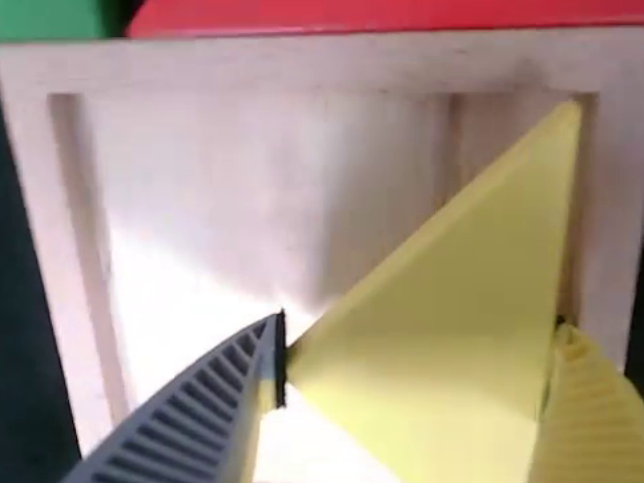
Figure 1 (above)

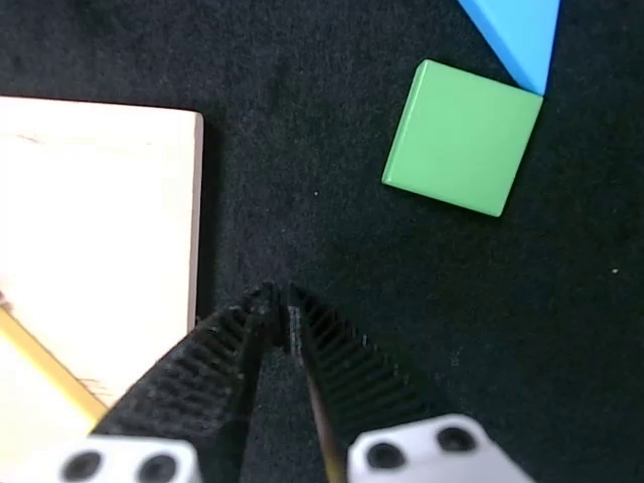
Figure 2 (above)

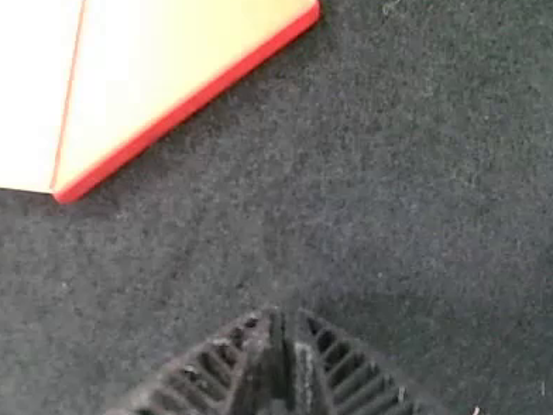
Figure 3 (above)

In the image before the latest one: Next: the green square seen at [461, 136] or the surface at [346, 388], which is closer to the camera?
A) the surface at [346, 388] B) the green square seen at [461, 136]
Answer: A
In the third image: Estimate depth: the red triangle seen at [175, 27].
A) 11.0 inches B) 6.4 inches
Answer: B
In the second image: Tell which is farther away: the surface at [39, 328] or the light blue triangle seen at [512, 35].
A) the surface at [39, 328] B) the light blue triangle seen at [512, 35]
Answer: A
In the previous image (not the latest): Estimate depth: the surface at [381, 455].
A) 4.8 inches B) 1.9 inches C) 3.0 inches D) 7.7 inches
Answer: C
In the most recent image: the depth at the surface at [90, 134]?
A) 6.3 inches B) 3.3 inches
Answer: A
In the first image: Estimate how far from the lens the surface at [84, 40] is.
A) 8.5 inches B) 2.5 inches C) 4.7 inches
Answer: C
